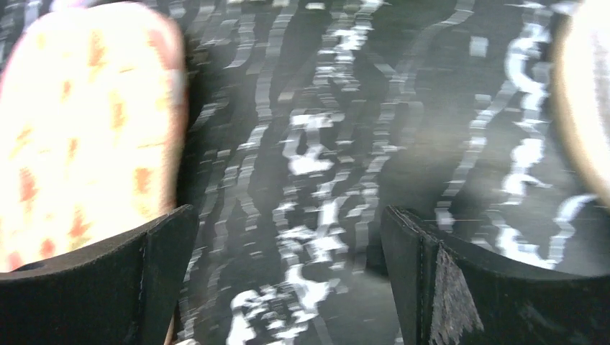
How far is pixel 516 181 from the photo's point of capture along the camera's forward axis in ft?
0.511

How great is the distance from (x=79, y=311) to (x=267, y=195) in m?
0.151

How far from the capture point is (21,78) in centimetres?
24.3

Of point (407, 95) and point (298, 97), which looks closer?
point (407, 95)

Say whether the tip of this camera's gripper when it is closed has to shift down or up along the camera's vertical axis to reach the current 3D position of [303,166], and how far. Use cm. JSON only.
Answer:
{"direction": "up", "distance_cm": 2.3}

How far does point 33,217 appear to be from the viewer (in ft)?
0.793

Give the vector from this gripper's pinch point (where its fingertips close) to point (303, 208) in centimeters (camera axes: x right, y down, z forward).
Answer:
(0.7, 0.4, 5.5)

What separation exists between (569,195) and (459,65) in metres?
0.083

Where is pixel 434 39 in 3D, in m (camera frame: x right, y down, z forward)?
(0.071, -0.076, 0.172)

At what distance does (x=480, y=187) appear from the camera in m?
0.162

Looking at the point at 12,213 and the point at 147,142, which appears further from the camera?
the point at 12,213

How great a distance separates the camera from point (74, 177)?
0.223 meters

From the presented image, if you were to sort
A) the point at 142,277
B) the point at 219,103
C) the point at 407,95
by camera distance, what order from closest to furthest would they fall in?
the point at 142,277, the point at 407,95, the point at 219,103

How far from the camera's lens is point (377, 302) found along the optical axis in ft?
0.605

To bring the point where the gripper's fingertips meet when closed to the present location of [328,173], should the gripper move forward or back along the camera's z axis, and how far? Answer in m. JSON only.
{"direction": "forward", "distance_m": 0.048}

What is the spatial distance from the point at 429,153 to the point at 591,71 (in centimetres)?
7.3

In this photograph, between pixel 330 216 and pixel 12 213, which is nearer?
pixel 330 216

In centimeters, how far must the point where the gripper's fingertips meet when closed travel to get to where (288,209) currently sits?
6.0

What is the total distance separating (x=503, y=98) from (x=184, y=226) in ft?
0.544

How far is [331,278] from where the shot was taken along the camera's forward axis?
19.6cm

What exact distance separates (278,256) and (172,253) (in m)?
0.103

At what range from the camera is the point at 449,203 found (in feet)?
0.552

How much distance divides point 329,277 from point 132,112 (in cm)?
16.6

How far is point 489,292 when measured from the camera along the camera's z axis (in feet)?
0.216

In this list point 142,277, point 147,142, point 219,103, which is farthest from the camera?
point 219,103

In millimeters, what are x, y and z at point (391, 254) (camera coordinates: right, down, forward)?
(37, 33, 133)

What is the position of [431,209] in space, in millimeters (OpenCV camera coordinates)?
(70, 19, 172)
